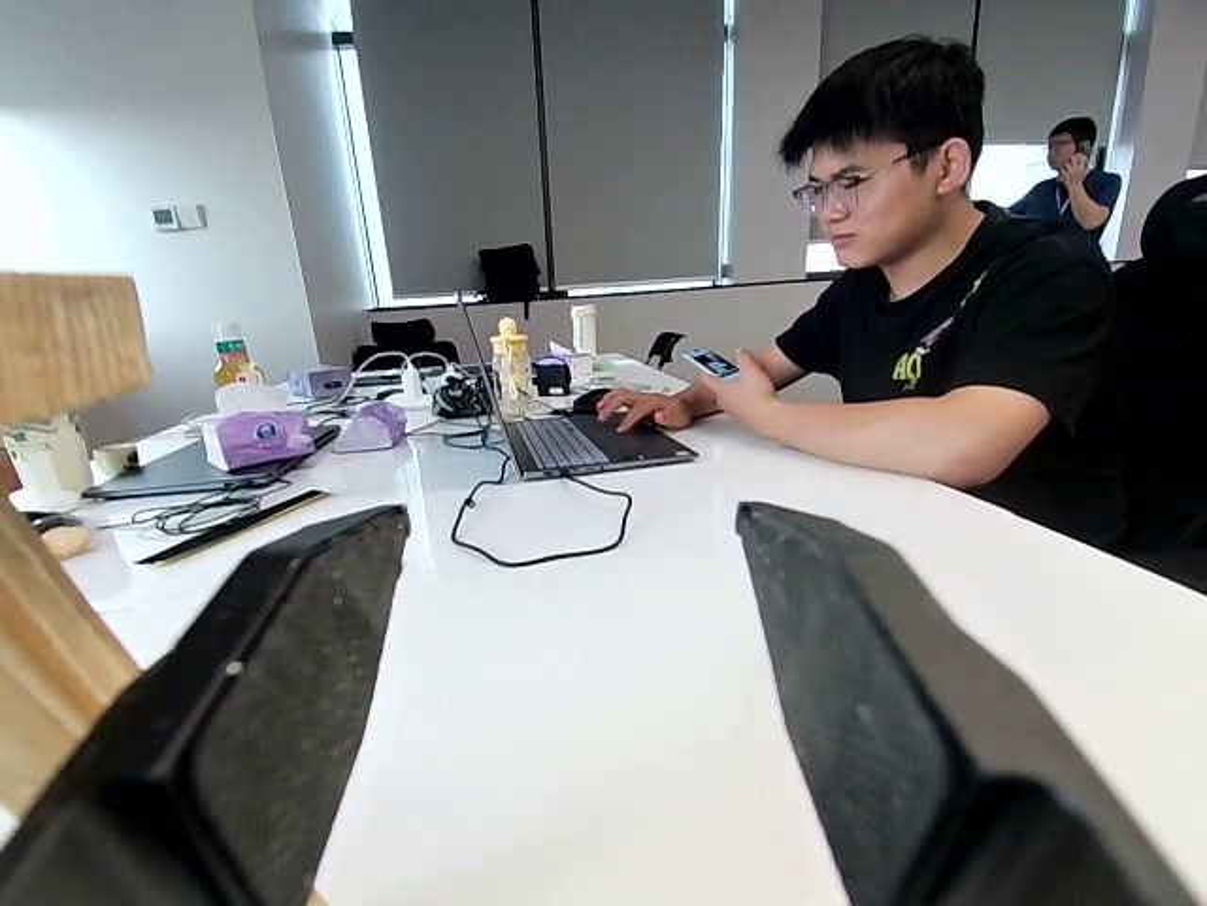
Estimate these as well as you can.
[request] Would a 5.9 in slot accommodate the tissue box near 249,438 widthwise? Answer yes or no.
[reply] yes
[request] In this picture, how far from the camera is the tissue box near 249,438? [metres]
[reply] That's 0.755 m.
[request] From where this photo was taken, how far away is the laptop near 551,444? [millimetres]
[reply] Roughly 834 mm from the viewpoint.
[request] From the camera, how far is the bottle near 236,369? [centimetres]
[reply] It's roughly 85.9 cm from the lens.
